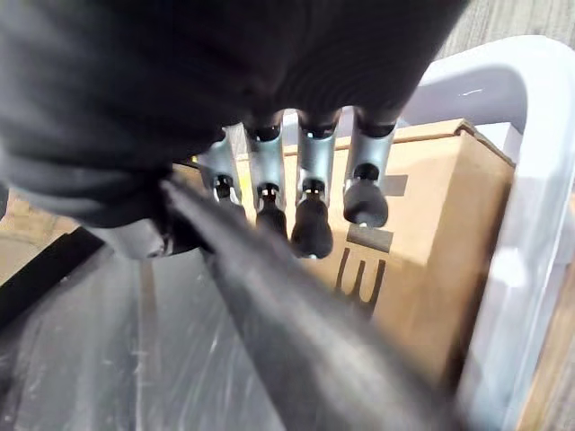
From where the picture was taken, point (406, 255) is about 21 centimeters away.
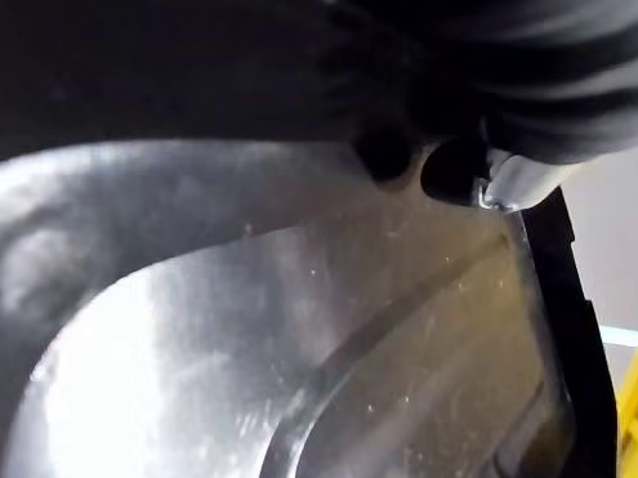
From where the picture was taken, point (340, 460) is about 9 centimeters away.
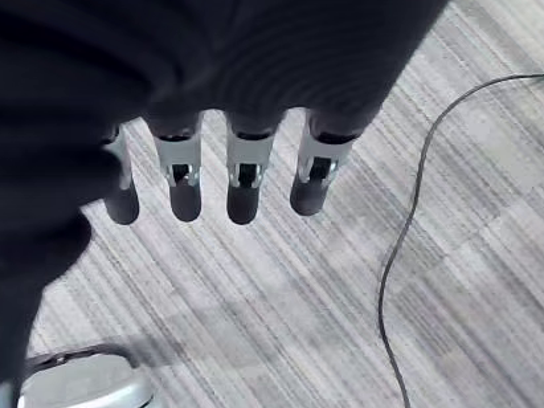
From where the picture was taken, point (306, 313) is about 63 centimeters away.
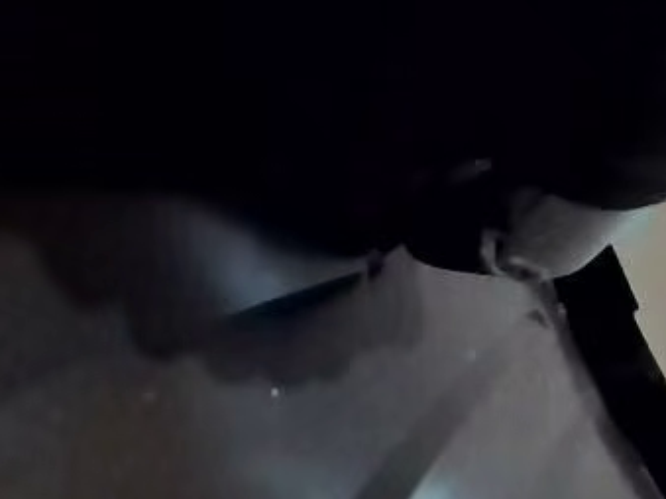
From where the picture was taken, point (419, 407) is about 11 centimeters away.
